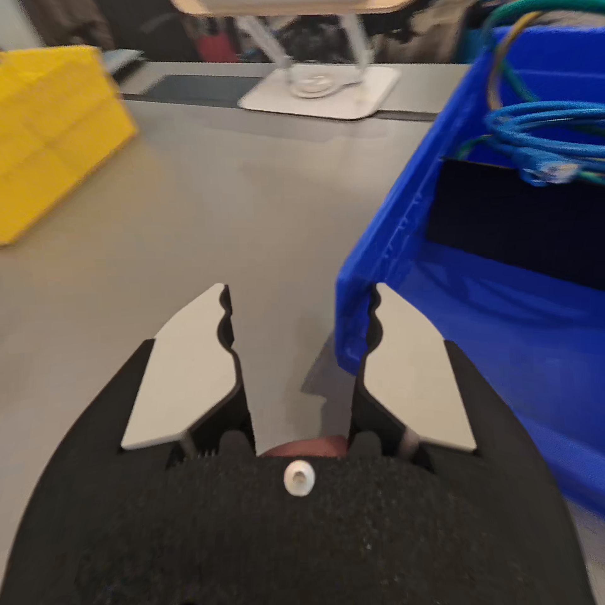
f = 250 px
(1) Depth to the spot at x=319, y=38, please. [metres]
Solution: 2.255 metres
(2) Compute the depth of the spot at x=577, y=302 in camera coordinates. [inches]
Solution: 7.3 inches
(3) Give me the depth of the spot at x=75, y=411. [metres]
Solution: 0.197 metres
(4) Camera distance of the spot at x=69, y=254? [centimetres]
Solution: 29.4 centimetres
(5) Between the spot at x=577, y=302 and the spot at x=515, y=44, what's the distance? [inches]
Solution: 8.3 inches
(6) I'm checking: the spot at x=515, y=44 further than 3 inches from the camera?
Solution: yes
